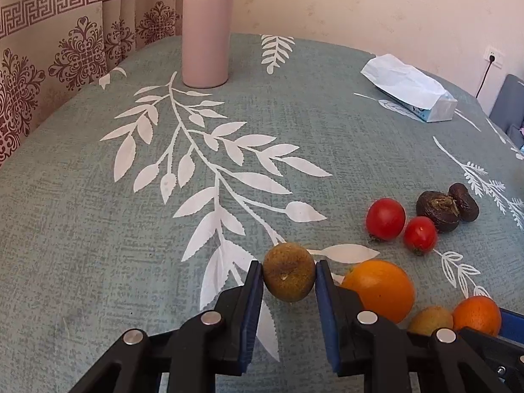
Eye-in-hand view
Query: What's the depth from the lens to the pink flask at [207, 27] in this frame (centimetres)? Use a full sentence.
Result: The pink flask at [207, 27] lies at roughly 24.8 cm from the camera.
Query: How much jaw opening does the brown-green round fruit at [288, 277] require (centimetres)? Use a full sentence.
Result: To fit around the brown-green round fruit at [288, 277], the fingers should spread 2.3 cm.
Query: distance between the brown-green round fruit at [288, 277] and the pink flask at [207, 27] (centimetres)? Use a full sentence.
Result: The brown-green round fruit at [288, 277] and the pink flask at [207, 27] sit about 29.2 cm from each other.
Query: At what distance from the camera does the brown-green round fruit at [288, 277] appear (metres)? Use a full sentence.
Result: The depth of the brown-green round fruit at [288, 277] is 0.110 m.
